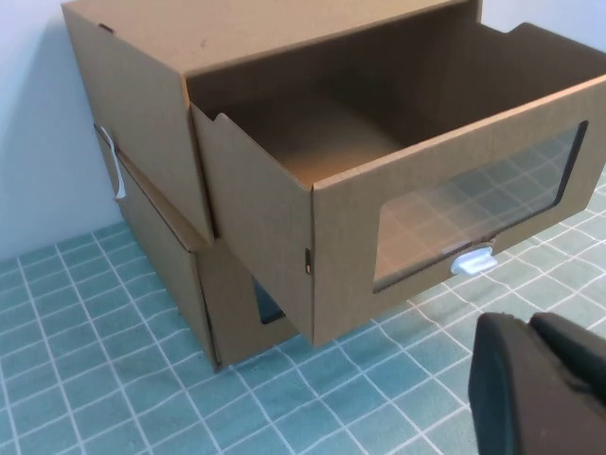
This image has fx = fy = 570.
Given the outer sleeve at x=142, y=103 and the pale wall at x=37, y=142, return the one farther from the camera. Answer: The pale wall
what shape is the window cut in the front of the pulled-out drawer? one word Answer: rectangular
Does the point at x=504, y=189 sit beyond the 0.2 m mark from the camera? Answer: Yep
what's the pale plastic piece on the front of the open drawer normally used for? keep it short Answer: pulling the drawer open
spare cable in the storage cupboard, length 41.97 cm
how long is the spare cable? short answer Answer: 41.97 cm
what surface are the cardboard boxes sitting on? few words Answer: a teal surface with white grid lines
Between the point at x=357, y=306 and the point at x=440, y=344, what's closest to the camera? Answer: The point at x=357, y=306
Which one's further back, the point at x=455, y=146 or the point at x=341, y=157? Answer: The point at x=341, y=157
